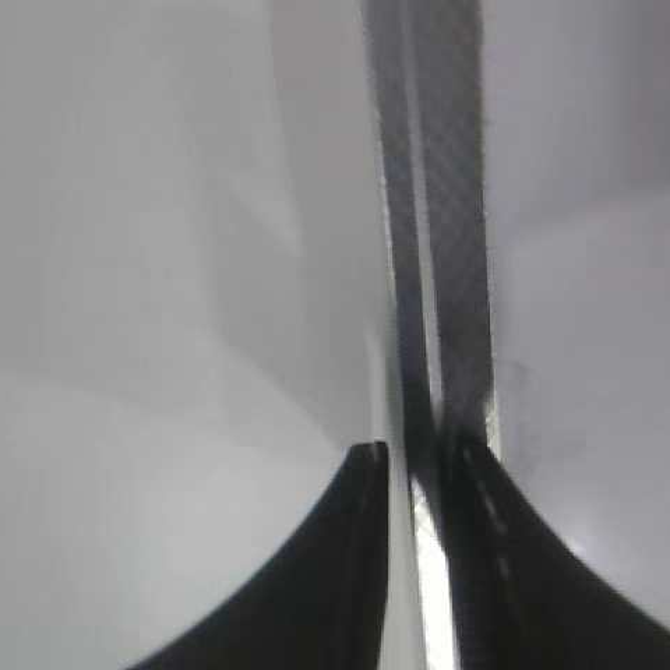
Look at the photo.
Is the frame rail at pixel [443, 210] within 25 mm of the gripper's line of approach?
=> no
